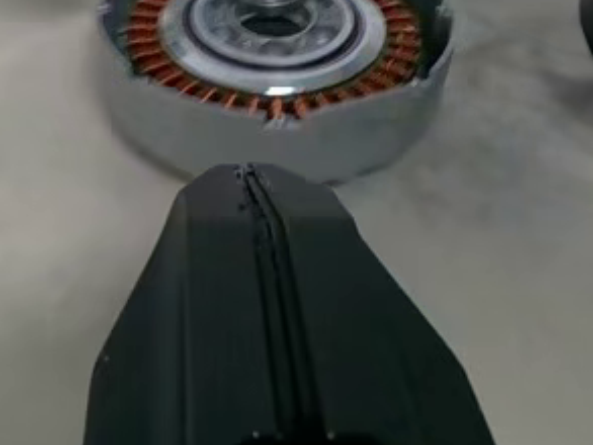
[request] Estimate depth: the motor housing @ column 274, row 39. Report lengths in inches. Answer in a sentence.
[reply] Measured from the camera, the motor housing @ column 274, row 39 is 7.9 inches away.
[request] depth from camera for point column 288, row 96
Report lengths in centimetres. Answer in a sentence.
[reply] The z-distance from the camera to point column 288, row 96 is 19.1 centimetres.
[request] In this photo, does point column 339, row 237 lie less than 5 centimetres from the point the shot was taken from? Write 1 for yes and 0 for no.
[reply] 0
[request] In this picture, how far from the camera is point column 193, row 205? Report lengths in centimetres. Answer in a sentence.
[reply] The estimated depth of point column 193, row 205 from the camera is 8.6 centimetres.
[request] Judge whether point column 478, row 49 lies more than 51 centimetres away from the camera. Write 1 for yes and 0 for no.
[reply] 0
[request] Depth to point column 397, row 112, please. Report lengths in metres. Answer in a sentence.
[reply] From the viewpoint of this photo, point column 397, row 112 is 0.190 metres away.
